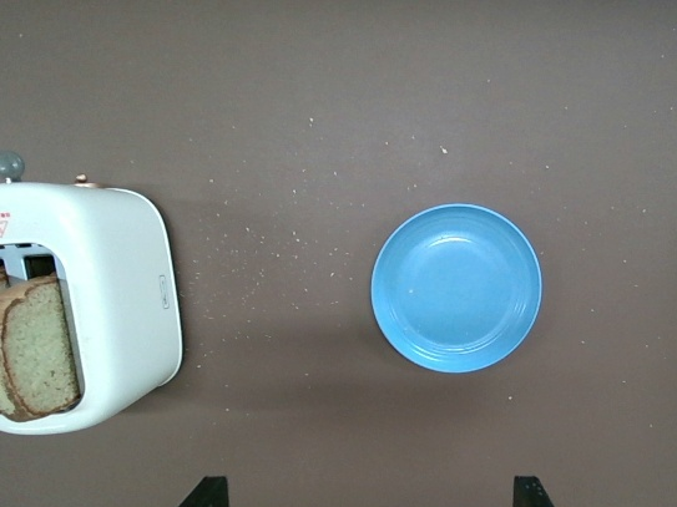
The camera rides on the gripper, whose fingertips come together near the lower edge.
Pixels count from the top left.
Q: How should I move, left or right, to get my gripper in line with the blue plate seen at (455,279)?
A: right
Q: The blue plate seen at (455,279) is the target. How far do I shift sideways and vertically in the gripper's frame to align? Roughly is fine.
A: right: 0.07 m, then up: 0.06 m
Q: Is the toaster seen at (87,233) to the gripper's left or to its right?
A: left
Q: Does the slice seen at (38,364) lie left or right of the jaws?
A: left
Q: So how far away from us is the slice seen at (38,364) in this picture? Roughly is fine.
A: 0.38 m
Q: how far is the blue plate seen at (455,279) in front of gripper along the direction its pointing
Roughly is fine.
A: 0.42 m
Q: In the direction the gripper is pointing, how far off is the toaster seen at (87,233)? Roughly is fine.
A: 0.26 m
